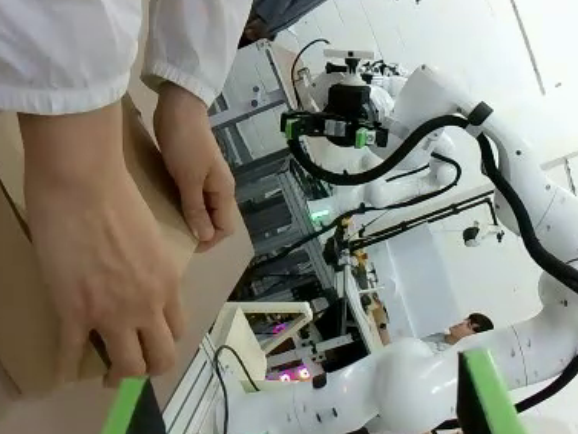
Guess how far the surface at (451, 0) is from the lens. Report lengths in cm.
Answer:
374 cm.
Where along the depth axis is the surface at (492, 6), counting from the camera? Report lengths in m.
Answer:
3.69 m.
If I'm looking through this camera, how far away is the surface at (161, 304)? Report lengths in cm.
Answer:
35 cm.
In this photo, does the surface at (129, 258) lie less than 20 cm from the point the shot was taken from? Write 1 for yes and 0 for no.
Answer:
0
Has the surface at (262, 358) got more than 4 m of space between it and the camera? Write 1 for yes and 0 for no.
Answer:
0
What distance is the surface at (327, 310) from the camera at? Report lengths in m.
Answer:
2.82 m.
